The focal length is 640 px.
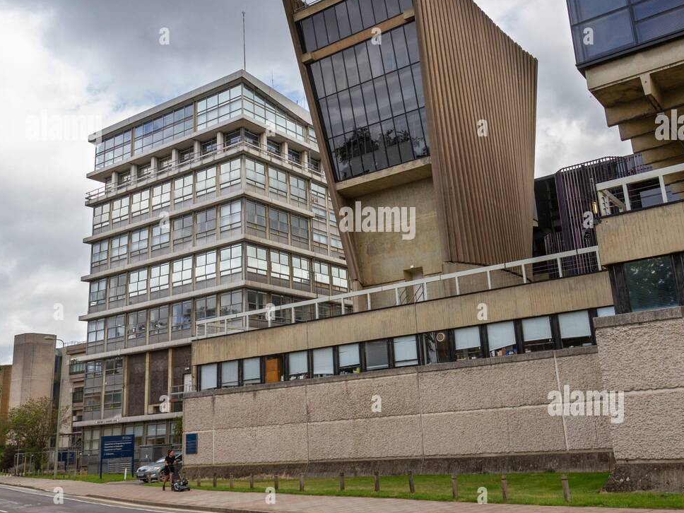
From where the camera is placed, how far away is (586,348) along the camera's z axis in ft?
71.4

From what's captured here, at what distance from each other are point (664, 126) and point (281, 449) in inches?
813

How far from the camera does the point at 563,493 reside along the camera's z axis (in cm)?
1582

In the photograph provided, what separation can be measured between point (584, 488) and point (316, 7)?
3091 cm

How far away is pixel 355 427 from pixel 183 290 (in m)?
37.1

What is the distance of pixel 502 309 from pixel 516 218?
16.3 meters

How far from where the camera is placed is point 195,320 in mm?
58844

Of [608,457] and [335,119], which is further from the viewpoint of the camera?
[335,119]

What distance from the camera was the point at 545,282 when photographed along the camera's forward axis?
78.9ft

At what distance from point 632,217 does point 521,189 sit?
25839mm

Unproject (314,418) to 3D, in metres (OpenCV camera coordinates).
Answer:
(-1.18, 7.14, 28.47)

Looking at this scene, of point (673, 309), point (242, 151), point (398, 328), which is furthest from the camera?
point (242, 151)

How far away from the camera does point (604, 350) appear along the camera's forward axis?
651 inches

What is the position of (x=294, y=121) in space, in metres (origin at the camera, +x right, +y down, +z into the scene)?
(-5.01, -14.31, 68.32)

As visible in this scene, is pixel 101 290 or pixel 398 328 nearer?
pixel 398 328

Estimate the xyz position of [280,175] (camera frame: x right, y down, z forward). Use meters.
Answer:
(-6.04, -8.05, 64.37)

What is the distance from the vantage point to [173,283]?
6173 centimetres

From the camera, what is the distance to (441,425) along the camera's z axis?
24.6 metres

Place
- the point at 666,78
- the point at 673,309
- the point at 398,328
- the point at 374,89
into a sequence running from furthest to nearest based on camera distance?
the point at 374,89 > the point at 398,328 > the point at 666,78 > the point at 673,309

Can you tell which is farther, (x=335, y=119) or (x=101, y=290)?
(x=101, y=290)

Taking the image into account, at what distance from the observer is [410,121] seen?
35.9 meters

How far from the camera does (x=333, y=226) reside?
228 feet

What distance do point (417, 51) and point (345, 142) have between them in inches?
265
